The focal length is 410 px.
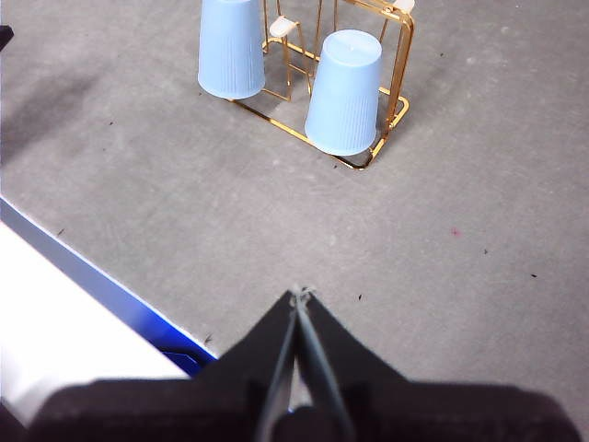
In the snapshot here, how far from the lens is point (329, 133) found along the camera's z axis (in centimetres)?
43.9

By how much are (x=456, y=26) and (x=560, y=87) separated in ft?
0.54

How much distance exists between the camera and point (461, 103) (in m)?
0.54

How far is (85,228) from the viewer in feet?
1.56

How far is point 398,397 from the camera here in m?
0.06

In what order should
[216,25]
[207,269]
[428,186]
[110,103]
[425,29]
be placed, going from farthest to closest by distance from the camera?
[425,29]
[110,103]
[428,186]
[207,269]
[216,25]

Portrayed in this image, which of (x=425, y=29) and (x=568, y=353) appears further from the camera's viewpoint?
(x=425, y=29)

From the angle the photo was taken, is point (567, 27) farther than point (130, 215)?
Yes

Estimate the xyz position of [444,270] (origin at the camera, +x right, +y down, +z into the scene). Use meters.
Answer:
(0.154, 0.055, 0.447)

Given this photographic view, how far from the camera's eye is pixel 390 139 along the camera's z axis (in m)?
0.52

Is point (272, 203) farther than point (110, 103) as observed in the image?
No

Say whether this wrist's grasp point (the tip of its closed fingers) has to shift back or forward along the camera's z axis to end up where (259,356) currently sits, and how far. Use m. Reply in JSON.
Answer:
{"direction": "back", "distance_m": 0.036}

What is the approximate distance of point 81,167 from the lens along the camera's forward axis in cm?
51.3

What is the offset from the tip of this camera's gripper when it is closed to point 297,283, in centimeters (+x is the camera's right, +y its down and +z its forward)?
(-0.6, 3.9, 32.3)

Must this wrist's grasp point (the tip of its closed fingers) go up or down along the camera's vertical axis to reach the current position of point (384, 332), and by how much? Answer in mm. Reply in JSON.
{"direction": "down", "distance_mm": 85}

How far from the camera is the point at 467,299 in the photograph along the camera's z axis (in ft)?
1.42

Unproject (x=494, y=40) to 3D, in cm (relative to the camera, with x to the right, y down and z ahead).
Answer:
(27.1, -25.3, 58.6)

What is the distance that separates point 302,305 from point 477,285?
375mm

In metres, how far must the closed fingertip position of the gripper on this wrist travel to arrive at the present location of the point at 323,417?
0.05

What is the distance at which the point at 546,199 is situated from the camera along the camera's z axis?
1.570ft

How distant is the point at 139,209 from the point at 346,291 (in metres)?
0.26

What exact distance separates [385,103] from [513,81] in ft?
0.57

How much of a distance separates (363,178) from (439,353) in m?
0.21

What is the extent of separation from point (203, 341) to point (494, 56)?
526 mm

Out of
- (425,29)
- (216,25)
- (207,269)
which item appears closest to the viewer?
(216,25)

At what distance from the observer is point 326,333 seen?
0.10m

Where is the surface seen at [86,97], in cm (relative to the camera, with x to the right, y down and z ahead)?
(-29.1, -16.5, 56.2)
